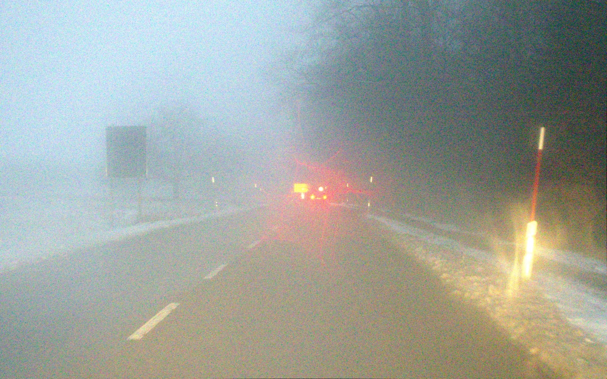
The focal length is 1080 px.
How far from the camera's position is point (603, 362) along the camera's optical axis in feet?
27.9

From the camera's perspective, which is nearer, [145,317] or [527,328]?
[527,328]

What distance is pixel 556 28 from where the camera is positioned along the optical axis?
84.0ft

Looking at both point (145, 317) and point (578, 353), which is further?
point (145, 317)

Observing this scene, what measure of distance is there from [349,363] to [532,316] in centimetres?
318

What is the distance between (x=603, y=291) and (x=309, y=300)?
15.2 ft

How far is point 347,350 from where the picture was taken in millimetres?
9542

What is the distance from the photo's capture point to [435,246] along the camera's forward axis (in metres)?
24.6

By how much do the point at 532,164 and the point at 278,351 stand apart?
6603 millimetres

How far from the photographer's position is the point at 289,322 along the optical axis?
11.4m

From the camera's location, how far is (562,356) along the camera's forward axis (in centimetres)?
892

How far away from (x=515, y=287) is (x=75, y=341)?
6672 millimetres

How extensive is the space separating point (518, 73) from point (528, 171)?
45.3 feet

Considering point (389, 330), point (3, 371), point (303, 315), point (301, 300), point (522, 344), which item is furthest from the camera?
point (301, 300)

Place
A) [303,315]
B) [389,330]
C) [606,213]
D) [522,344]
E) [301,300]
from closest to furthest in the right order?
[522,344], [389,330], [303,315], [301,300], [606,213]

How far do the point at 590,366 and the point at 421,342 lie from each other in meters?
2.37

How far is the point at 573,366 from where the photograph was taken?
27.7 feet

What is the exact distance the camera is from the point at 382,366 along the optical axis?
879 cm

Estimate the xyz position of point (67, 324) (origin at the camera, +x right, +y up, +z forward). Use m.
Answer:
(-2.39, -1.41, 11.07)

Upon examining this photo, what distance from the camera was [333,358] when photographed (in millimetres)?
9302

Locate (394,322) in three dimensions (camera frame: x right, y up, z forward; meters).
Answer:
(0.99, -1.45, 11.56)

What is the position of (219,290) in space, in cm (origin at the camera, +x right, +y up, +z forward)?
(-110, -139, 1451)

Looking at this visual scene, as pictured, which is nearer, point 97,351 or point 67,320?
point 97,351
